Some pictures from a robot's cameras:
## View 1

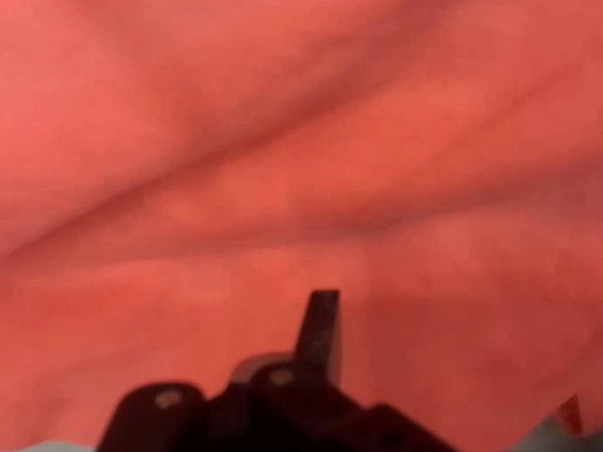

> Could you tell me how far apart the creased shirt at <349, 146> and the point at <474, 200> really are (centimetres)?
3.6
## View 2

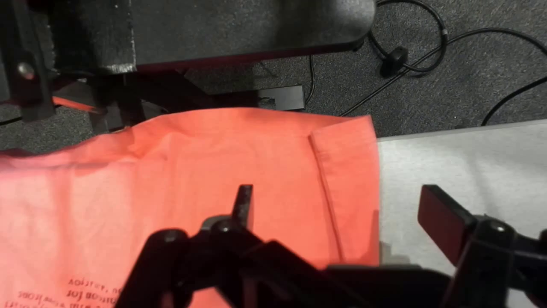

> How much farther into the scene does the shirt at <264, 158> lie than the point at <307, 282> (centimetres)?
15.9
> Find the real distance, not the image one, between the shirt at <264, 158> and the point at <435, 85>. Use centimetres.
103.7
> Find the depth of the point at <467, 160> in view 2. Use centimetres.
23.3
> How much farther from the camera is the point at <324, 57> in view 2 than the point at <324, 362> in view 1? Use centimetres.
94.9
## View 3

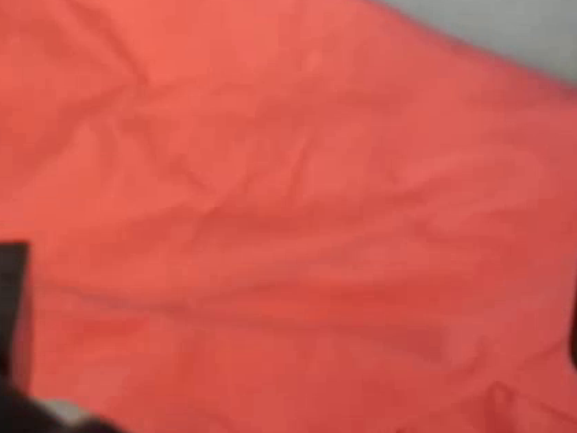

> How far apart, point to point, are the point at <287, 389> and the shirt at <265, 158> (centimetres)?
13.8
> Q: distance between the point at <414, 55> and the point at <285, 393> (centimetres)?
19.3
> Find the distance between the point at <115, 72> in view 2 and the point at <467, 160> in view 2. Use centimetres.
24.9
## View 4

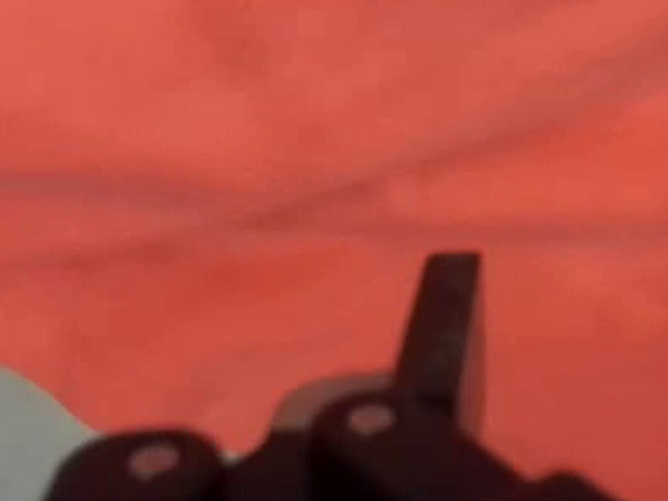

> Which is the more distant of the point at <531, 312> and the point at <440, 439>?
point at <531, 312>
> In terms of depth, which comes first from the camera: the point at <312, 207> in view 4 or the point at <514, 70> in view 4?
point at <514, 70> in view 4
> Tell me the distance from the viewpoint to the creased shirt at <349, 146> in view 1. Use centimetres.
16.0
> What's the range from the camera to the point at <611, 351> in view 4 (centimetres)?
30.5
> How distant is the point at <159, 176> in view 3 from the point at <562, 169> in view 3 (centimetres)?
18.6
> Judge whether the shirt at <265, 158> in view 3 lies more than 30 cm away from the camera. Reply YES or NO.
YES
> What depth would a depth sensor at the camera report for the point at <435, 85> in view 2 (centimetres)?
108.0
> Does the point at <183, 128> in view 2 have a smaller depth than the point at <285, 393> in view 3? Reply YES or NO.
YES
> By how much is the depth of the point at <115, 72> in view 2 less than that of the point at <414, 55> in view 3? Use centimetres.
29.0
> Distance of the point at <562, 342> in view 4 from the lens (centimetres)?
30.8
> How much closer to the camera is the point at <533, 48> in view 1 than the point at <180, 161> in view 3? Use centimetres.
33.1
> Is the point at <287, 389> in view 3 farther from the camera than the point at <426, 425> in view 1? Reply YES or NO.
YES
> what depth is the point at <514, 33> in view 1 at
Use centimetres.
14.5
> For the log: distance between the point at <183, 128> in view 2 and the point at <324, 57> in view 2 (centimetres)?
92.4
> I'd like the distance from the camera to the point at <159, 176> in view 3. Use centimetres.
47.5
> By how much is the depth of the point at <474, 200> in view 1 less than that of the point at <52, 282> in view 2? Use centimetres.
8.3
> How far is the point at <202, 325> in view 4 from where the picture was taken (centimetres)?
32.5
